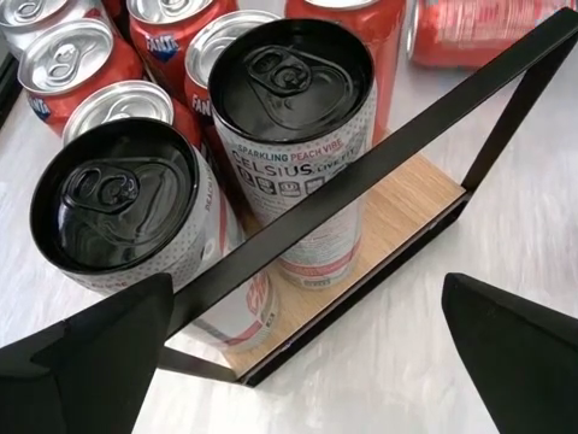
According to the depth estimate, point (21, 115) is 42.0cm from the camera.
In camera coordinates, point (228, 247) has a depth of 13.8cm.
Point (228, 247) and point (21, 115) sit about 41.7cm from each other.
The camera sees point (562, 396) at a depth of 7.0cm.
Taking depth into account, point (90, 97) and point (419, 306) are 24.6cm apart.
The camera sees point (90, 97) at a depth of 18.0cm.
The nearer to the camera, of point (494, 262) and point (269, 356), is point (269, 356).
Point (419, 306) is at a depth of 28.4cm.
